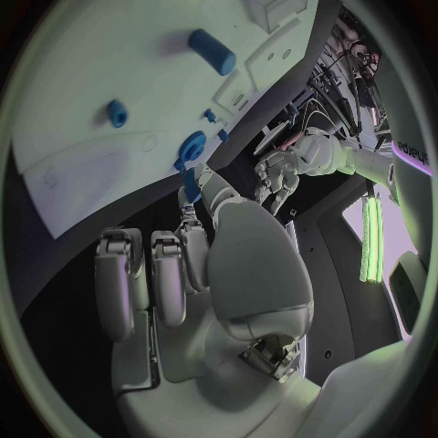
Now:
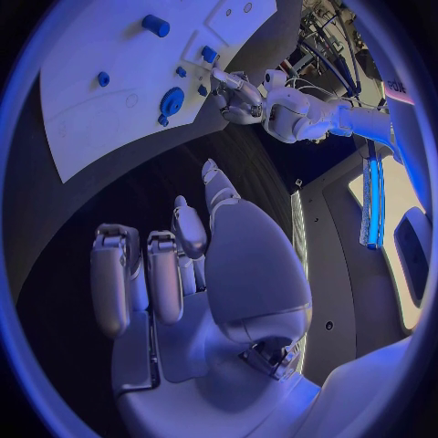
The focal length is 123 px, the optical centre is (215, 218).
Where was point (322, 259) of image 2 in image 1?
[319, 289]
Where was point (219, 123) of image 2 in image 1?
[225, 161]
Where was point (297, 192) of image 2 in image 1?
[292, 222]
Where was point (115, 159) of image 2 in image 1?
[120, 206]
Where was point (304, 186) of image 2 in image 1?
[298, 216]
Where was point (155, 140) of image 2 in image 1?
[165, 183]
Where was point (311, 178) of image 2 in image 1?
[305, 207]
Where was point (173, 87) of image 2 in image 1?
[197, 130]
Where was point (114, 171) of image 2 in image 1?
[118, 217]
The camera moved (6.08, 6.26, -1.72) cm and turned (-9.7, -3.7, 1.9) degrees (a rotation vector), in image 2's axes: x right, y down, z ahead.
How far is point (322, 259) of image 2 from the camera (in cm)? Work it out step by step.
Match in image 1: (319, 289)
Lens distortion: too large to triangulate
Depth ≈ 111.9 cm
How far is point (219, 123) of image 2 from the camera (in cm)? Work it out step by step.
Match in image 1: (225, 161)
Lens distortion: too large to triangulate
Depth ≈ 59.9 cm
